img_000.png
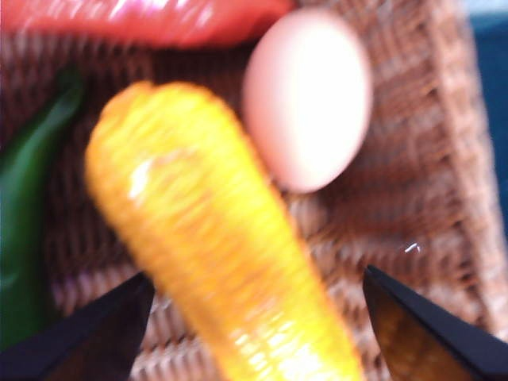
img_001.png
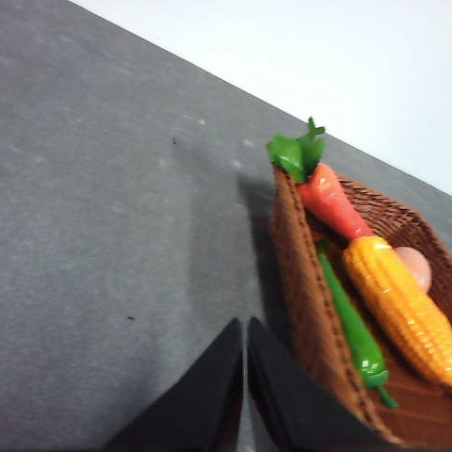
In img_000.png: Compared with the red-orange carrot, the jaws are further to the right in the image.
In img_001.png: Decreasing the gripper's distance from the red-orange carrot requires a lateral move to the right.
